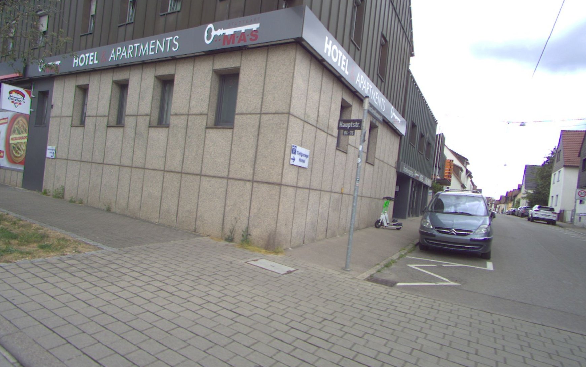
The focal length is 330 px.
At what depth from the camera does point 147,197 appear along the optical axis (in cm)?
889

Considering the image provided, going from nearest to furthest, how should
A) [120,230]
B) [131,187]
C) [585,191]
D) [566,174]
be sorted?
[120,230] → [131,187] → [585,191] → [566,174]

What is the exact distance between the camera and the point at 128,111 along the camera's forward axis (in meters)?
9.52

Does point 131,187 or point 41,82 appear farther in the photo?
point 41,82

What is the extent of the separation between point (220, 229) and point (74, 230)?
297 cm

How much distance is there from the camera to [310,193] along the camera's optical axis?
310 inches

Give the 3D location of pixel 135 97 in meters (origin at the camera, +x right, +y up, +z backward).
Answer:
(-4.52, 2.37, -9.45)

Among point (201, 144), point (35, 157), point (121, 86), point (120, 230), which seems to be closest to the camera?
point (120, 230)

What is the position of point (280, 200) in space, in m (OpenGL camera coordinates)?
(-0.27, -0.34, -6.80)

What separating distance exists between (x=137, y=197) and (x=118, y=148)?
170cm

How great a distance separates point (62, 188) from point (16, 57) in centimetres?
553

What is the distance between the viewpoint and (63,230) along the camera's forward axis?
6.66 meters

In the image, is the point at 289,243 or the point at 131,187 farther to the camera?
the point at 131,187

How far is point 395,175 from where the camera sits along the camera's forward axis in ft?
49.3

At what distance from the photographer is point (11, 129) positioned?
542 inches

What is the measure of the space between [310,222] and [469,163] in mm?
67219

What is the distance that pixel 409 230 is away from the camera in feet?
43.6

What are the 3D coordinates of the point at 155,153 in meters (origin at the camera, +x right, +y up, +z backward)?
(-3.71, 0.78, -8.85)

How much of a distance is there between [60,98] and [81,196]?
3744mm

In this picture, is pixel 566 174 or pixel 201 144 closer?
pixel 201 144

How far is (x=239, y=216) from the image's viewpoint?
7.26 metres

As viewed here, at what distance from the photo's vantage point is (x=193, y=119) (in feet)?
26.9

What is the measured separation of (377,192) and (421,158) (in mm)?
8277
